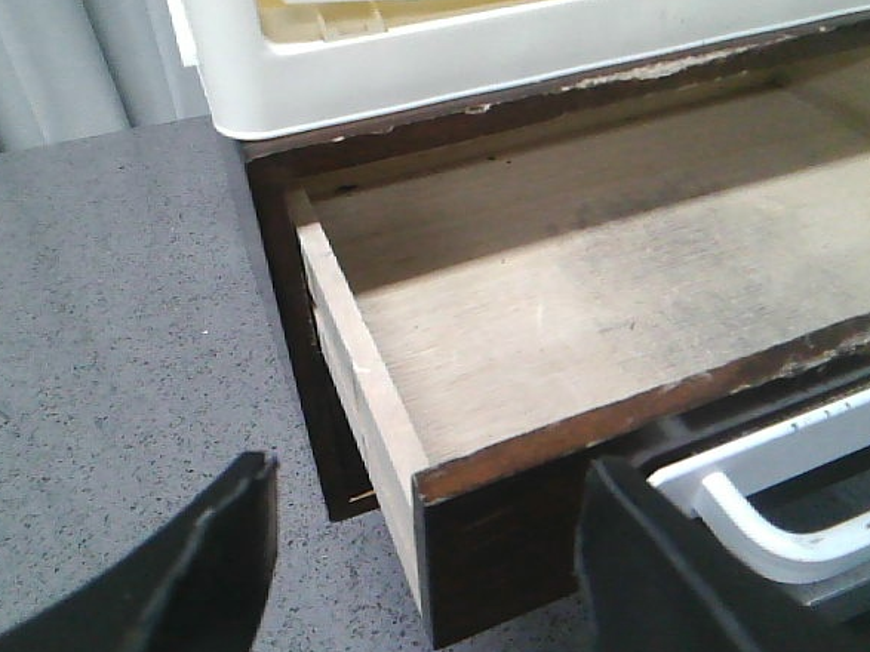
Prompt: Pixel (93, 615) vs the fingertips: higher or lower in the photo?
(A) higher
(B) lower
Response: B

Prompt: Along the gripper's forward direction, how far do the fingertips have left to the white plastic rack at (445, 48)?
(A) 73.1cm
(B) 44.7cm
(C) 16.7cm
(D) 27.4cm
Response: C

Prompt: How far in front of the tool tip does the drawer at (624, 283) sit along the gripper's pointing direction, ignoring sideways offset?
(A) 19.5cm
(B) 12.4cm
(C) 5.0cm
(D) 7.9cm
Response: A

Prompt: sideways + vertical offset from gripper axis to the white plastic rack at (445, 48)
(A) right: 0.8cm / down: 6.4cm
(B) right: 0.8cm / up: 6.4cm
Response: B

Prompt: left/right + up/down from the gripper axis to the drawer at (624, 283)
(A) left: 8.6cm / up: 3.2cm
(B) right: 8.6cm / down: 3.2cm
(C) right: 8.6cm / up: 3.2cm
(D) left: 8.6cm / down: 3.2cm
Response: B

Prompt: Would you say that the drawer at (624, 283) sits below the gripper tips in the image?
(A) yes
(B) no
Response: B

